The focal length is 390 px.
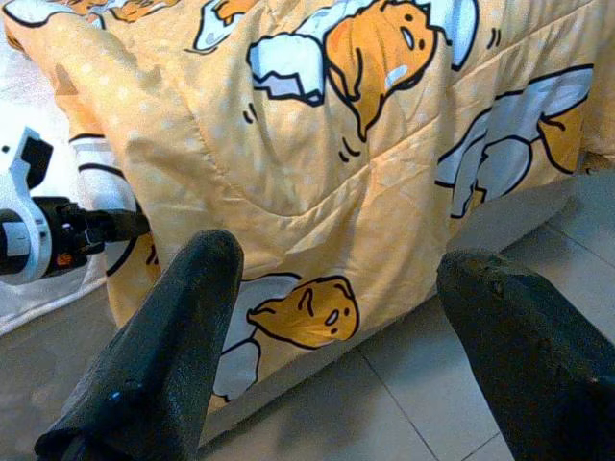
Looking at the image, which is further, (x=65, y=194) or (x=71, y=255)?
(x=65, y=194)

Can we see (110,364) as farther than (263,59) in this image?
No

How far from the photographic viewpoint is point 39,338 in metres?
0.386

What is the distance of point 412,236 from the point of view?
1.507ft

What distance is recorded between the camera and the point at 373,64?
42.1 centimetres

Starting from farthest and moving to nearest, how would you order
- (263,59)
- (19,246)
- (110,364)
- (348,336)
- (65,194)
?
(348,336)
(263,59)
(65,194)
(19,246)
(110,364)

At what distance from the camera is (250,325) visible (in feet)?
1.555

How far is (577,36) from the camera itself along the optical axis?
19.24 inches

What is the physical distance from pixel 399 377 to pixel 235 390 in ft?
1.189

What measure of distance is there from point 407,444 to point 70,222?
0.646 metres

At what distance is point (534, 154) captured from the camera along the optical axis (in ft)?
1.804

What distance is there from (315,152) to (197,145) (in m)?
0.120

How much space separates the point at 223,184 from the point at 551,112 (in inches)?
17.66

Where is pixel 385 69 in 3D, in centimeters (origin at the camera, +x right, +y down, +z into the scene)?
(8.4, -17.0, 42.1)

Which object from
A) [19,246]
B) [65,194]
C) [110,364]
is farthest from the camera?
[65,194]

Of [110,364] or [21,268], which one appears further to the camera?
[21,268]

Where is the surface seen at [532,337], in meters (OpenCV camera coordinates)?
(0.038, 0.019, 0.066)

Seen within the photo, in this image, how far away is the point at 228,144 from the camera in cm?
37.7

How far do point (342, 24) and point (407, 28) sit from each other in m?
0.073

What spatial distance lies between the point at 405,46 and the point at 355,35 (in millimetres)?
56

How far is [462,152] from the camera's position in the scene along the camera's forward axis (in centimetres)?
47.1

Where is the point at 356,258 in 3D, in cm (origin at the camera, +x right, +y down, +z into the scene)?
(5.8, 3.8, 46.9)

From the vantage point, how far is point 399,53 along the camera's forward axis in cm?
42.4
